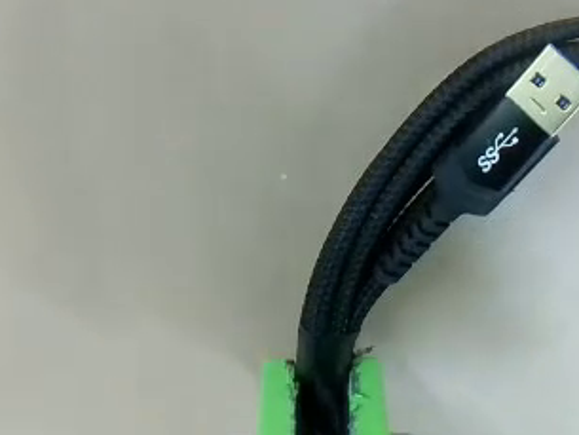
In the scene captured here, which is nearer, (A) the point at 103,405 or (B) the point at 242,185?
(B) the point at 242,185

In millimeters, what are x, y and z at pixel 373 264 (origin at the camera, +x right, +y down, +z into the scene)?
(17, 9, 135)

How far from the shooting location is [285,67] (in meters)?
0.151

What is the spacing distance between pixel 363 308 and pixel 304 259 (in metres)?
0.029

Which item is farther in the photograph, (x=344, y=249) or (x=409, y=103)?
(x=409, y=103)

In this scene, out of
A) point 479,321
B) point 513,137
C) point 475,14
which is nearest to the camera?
point 513,137

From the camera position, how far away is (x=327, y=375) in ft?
0.468

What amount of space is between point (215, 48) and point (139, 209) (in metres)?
0.043

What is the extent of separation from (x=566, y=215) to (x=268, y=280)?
0.075m

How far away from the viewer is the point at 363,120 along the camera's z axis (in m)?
0.154

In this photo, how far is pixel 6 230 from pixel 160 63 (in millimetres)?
59

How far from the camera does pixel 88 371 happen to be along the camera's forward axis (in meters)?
0.177

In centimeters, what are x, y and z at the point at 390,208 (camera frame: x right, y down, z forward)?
(1.9, -0.2, 12.8)

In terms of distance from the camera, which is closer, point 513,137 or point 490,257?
point 513,137

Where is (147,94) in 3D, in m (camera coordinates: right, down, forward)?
(-0.033, -0.028, 0.154)

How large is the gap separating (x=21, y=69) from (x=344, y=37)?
7.6cm

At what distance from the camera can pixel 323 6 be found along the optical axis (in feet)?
0.480

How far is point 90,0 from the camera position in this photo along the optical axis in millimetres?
147

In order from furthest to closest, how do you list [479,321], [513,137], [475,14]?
1. [479,321]
2. [475,14]
3. [513,137]

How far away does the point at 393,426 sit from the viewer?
179 mm

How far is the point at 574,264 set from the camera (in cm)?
16.3

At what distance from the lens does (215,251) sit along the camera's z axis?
165mm

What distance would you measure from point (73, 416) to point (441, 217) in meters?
0.120
